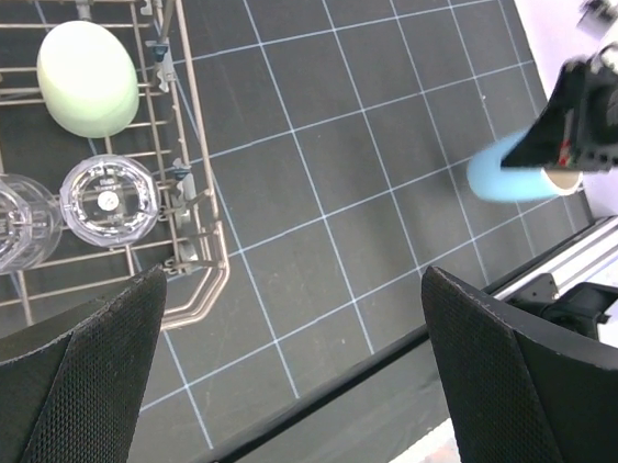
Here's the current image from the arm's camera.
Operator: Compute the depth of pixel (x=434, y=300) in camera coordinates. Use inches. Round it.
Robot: 5 inches, roughly.
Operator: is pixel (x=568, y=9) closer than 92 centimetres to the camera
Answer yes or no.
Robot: Yes
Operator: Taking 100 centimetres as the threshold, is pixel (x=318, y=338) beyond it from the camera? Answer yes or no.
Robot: No
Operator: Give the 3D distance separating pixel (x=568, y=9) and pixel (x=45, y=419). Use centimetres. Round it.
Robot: Looks like 83 centimetres.
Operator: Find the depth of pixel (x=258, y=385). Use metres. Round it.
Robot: Roughly 0.47 metres from the viewpoint.
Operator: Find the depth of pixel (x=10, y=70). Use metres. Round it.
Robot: Pixel (x=10, y=70) sits about 0.39 metres away.
